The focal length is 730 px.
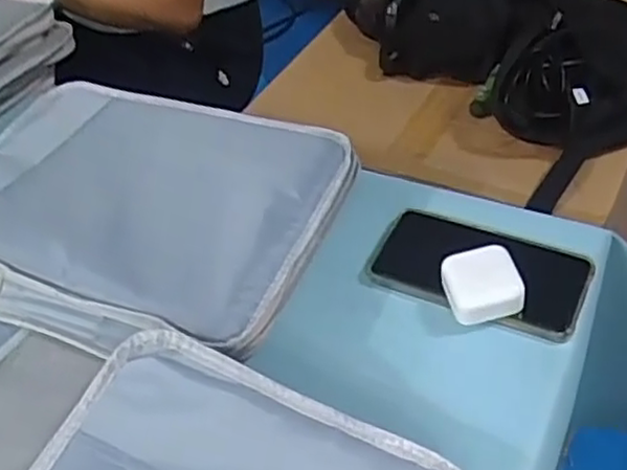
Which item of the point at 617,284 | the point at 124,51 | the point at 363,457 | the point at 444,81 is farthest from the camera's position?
the point at 124,51

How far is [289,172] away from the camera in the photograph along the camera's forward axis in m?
0.58

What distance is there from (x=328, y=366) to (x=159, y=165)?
218 millimetres

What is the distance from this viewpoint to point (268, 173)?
58.7 centimetres

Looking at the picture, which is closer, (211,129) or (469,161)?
(211,129)

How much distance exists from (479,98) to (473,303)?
0.32 metres

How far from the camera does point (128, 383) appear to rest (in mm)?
445

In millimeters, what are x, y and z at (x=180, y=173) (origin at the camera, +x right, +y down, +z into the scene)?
(-105, -50, 598)

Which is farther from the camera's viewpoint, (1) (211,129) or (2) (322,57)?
(2) (322,57)

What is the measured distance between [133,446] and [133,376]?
0.138 ft

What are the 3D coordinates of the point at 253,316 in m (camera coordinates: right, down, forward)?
(-0.040, 0.056, 0.507)

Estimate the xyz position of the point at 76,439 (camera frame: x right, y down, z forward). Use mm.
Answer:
(-130, 114, 424)

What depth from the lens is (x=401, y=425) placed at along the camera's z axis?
1.602ft

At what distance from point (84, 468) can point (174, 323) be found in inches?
4.61

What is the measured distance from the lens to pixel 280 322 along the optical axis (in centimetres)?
54.4

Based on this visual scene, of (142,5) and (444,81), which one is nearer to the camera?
(444,81)

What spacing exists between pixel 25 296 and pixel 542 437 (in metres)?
0.37

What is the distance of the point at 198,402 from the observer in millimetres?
443

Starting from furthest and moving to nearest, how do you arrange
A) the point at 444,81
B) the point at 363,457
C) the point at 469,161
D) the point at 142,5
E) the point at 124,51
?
1. the point at 124,51
2. the point at 142,5
3. the point at 444,81
4. the point at 469,161
5. the point at 363,457

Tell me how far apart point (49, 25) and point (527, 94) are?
20.49 inches

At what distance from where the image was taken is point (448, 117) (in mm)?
770

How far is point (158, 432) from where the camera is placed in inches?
16.96

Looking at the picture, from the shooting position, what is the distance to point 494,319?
0.52m
